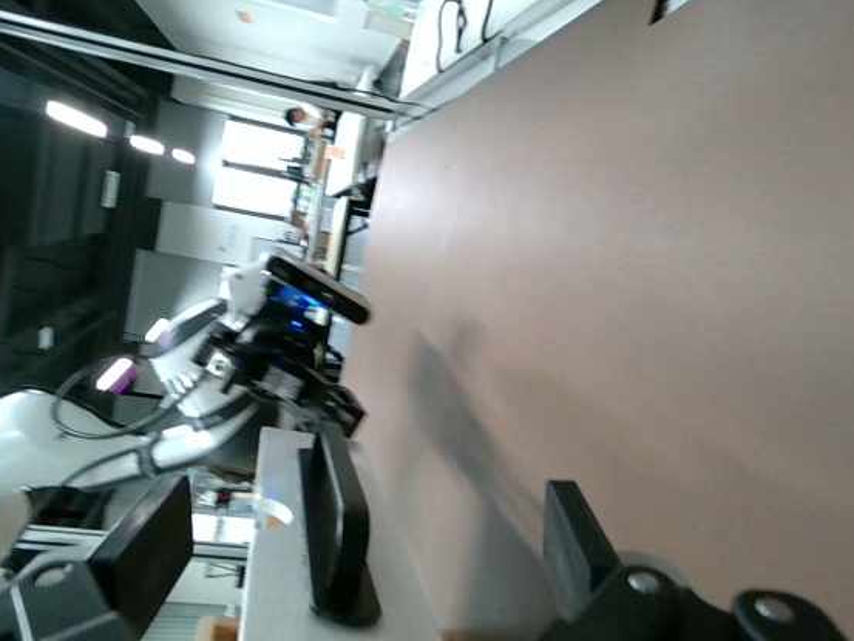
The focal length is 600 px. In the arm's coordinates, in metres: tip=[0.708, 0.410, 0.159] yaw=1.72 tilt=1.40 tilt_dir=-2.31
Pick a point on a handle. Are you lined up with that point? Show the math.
Handle: at (334, 522)
Where the gripper would land if lowered vertically: (851, 535)
Gap right in the picture ~ -0.081 m
Gap up in the picture ~ 0.021 m
Picture right, in the arm's axes = (cos(yaw), sin(yaw)) = (cos(1.72), sin(1.72)) = (-0.149, 0.989)
Picture up, in the arm's axes = (-sin(yaw), cos(yaw)) = (-0.989, -0.149)
Move = gap right * picture right + gap up * picture up = -0.081 * (-0.149, 0.989) + 0.021 * (-0.989, -0.149) = (-0.009, -0.083) m
New position = tip + move = (0.708, 0.410) + (-0.009, -0.083) = (0.699, 0.327) m
Distance to move = sqrt((-0.009)**2 + (-0.083)**2) = 0.083 m
Lined up (within 0.02 m)? 0.083 >= 0.02, so no
